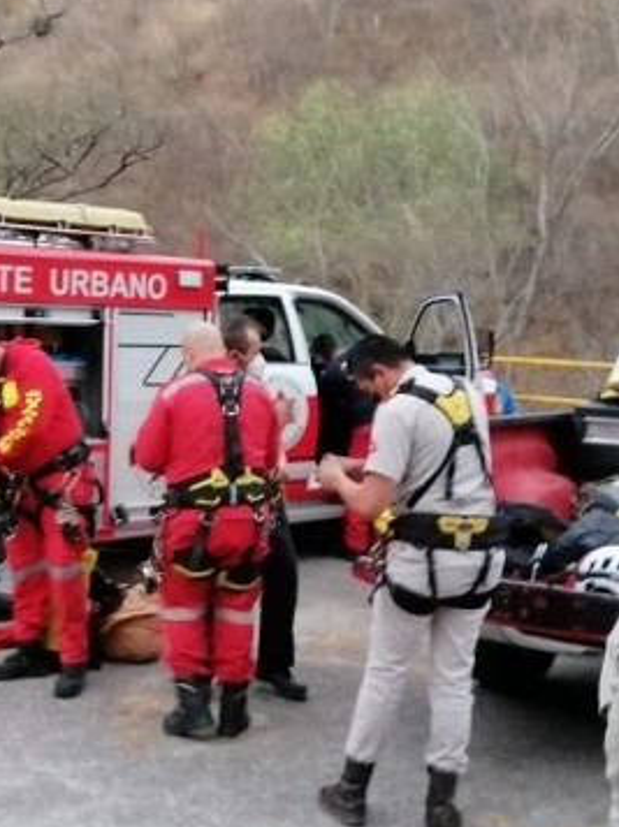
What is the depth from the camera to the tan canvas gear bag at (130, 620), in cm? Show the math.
Edge pixels: (133, 585), (133, 664)
Physical span across the line of sight ≈ 36.4 cm
Apparent span = 664 - 585 = 79 px
Focal length ≈ 1380 px
Depth = focal length * physical span / apparent span = 1380 * 36.4 / 79 = 635.8 cm
